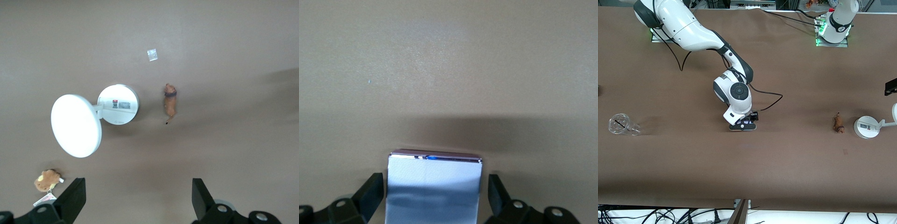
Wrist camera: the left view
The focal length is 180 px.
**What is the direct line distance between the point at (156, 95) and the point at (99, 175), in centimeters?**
33.5 cm

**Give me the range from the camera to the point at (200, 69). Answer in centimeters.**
52.4 cm

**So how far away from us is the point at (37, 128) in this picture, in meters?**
0.586 m

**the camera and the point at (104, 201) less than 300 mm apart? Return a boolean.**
false

